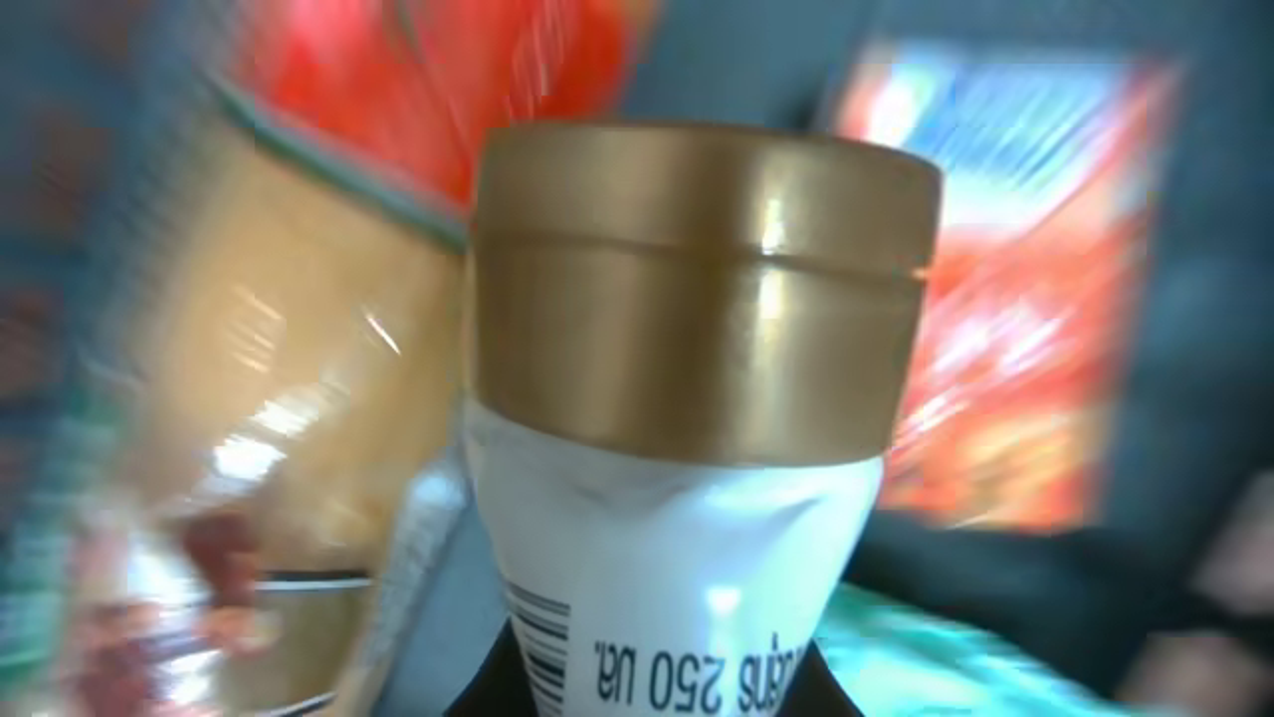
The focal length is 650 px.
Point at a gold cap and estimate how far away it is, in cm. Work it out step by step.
Pixel: (701, 255)
Endpoints: (679, 458), (714, 128)
Apparent size = sqrt((714 - 679)^2 + (458 - 128)^2) = 332 px
Actual size ≈ 3.2 cm
Distance = focal length * actual size / apparent size = 650 * 3.2 / 332 = 6.3 cm
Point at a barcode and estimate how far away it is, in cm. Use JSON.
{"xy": [542, 616], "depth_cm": 6.5}
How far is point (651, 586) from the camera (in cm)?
6.2
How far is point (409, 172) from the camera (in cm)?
12.3
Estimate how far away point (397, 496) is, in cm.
13.4
